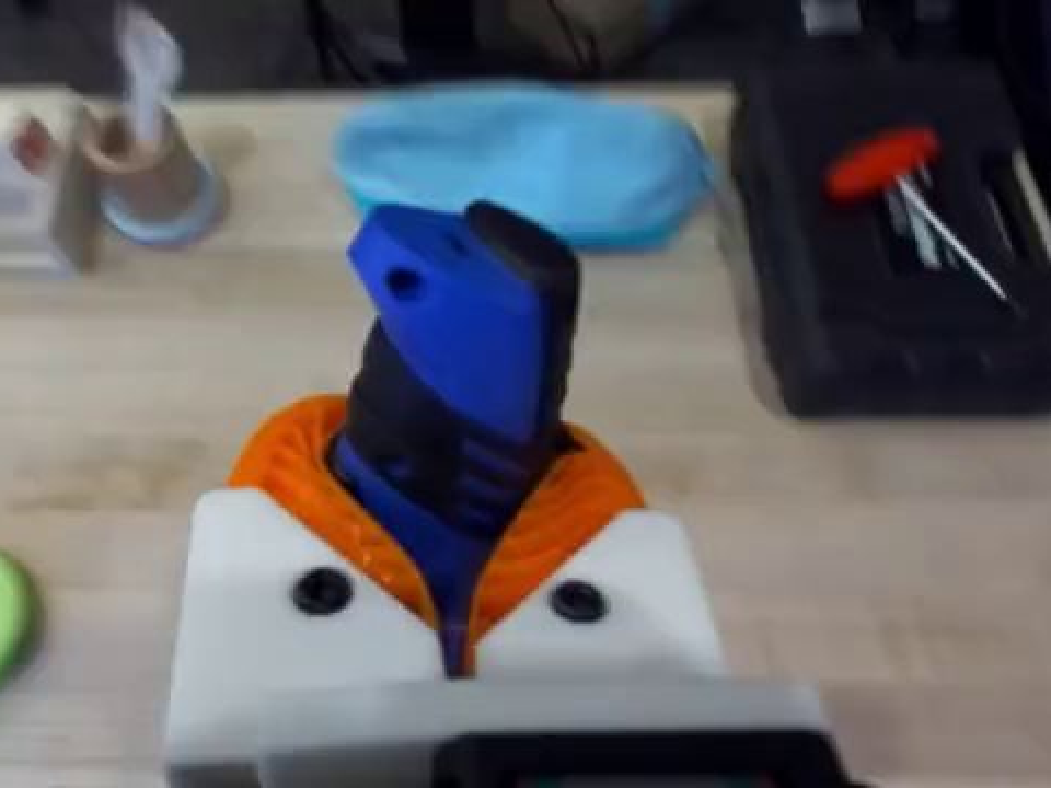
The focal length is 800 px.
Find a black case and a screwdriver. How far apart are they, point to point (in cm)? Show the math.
Black case: at (894, 340), depth ≈ 44.3 cm
Screwdriver: at (879, 165), depth ≈ 46.9 cm
Difference in the image plane ≈ 10.5 cm
Depth difference = 46.9 − 44.3 = 2.6 cm
Total distance = √(difference in the image plane² + depth difference²) = √(10.5² + 2.6²) = 10.8 cm
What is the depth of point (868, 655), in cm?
42.9
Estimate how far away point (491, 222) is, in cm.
16.8
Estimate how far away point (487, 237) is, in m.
0.165
